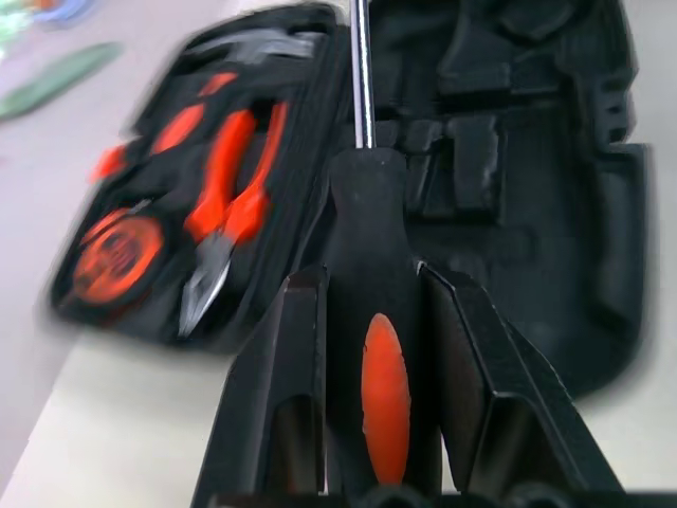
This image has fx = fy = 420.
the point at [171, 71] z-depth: 28 cm
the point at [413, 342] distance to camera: 8 cm
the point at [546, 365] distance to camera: 6 cm
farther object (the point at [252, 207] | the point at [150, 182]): The point at [150, 182]
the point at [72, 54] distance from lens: 42 cm
